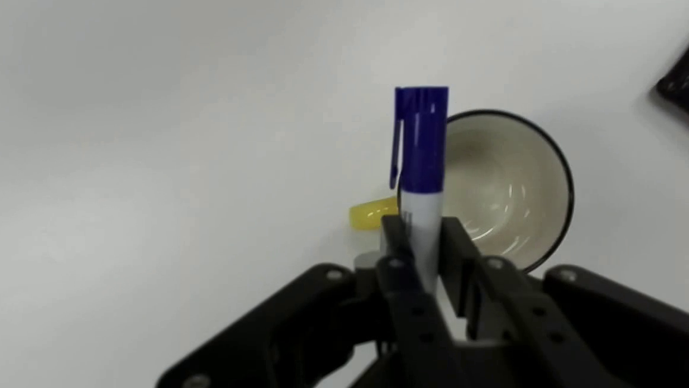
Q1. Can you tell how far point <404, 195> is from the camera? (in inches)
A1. 6

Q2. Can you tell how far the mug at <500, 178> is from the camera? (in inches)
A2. 12

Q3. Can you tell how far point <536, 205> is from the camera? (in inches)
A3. 11

